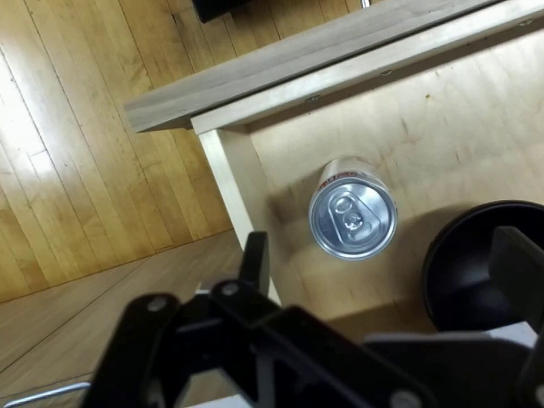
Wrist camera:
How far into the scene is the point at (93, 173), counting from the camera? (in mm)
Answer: The depth is 1171mm.
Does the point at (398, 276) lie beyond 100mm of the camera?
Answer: Yes.
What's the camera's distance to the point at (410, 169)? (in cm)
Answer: The camera is 34cm from the point at (410, 169).
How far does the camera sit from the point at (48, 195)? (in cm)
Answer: Roughly 121cm from the viewpoint.
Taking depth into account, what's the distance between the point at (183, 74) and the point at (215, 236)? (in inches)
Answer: Approximately 17in.
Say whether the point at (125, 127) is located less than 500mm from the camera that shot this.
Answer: No.
